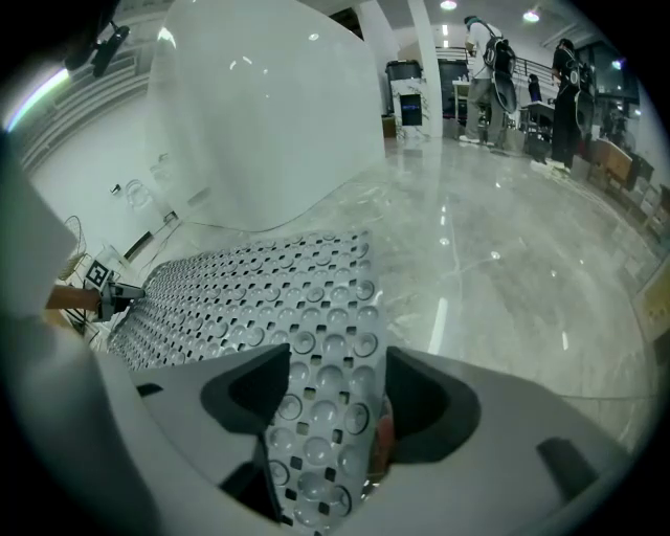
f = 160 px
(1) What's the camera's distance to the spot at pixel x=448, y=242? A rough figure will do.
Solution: roughly 19 centimeters
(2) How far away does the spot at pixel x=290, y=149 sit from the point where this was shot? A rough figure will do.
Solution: roughly 27 centimeters
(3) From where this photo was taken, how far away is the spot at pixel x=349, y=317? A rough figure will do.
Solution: roughly 15 centimeters
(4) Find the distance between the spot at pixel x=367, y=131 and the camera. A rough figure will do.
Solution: roughly 49 centimeters
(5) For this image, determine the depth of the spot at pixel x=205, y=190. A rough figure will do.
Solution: roughly 32 centimeters
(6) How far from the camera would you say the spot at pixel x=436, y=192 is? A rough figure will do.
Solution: roughly 31 centimeters
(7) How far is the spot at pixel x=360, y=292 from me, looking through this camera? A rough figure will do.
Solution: roughly 17 centimeters
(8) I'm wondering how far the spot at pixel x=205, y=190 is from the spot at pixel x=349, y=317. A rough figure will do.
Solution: roughly 48 centimeters
